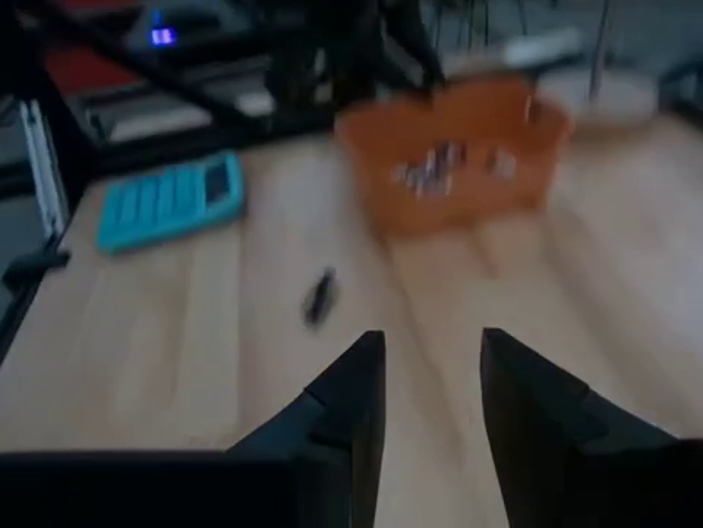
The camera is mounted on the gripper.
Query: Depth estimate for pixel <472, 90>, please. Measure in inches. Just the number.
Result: 19.9
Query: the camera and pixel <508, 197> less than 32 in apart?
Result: Yes
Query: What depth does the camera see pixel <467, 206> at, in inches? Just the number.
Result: 16.9
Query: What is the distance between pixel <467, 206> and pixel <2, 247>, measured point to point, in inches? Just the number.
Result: 20.8
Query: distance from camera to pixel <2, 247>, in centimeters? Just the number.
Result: 57.0
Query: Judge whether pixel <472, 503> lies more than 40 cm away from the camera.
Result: No
